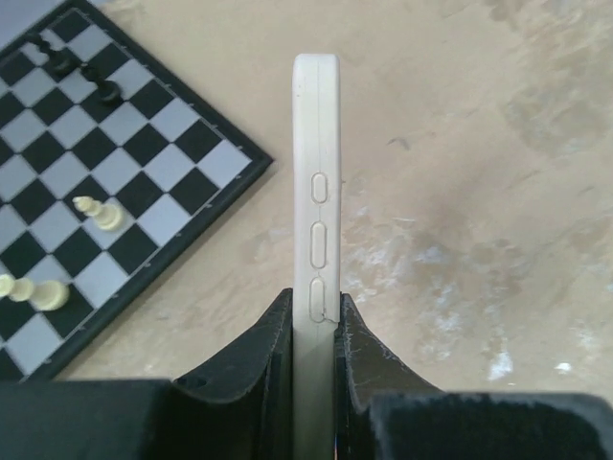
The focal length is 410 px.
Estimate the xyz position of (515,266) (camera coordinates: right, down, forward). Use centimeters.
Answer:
(17.4, 3.1, 32.7)

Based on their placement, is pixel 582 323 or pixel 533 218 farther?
pixel 533 218

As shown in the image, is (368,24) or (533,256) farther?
(368,24)

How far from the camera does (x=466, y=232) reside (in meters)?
0.34

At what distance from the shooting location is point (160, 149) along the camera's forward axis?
38.9cm

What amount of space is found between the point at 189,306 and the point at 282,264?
87 mm

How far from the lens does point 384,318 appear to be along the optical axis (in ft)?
1.08

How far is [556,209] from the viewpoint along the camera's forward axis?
33.6cm

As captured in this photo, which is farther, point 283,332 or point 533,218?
point 533,218

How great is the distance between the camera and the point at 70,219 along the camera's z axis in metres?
0.38

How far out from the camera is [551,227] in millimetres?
332

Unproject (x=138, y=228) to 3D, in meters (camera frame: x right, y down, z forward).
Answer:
(-0.144, -0.001, 0.366)

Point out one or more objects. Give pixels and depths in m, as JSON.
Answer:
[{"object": "white phone case", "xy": [315, 193], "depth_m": 0.098}]

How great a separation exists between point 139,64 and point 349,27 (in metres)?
0.22

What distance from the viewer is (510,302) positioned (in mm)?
319

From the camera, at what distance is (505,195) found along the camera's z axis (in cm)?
34.7

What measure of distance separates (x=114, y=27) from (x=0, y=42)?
0.453ft

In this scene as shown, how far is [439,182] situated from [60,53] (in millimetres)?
394
